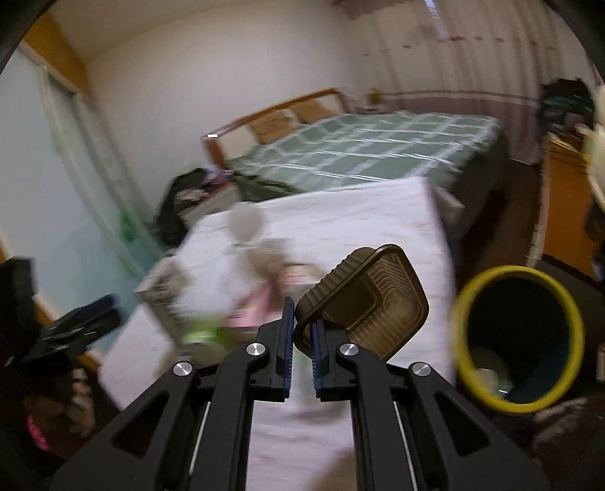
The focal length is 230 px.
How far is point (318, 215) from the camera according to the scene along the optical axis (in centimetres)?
48.8

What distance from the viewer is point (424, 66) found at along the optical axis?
193.4 cm

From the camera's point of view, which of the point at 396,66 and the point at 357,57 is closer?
the point at 396,66

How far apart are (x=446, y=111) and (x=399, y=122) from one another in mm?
1176

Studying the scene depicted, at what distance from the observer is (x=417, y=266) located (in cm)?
29.3

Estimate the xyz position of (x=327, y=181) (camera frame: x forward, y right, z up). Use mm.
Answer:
(1123, 135, 324)

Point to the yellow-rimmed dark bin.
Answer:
(518, 342)

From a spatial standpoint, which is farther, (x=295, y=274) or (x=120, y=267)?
(x=120, y=267)

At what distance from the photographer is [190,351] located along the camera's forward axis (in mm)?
252

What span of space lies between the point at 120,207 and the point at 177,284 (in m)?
1.507

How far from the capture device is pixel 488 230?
1252mm

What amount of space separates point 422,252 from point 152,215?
8.383 feet

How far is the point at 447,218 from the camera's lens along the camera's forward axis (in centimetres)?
46.8

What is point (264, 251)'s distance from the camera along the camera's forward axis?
313 mm

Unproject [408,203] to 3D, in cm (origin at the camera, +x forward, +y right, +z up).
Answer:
(39.7, 20.2, 8.0)

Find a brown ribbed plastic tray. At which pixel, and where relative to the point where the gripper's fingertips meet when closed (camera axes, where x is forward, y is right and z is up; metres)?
(369, 302), offset (-0.015, 0.035, 0.007)

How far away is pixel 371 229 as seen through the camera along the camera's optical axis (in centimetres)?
39.4

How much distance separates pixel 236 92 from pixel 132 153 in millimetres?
1311

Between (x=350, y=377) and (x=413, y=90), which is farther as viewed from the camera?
(x=413, y=90)
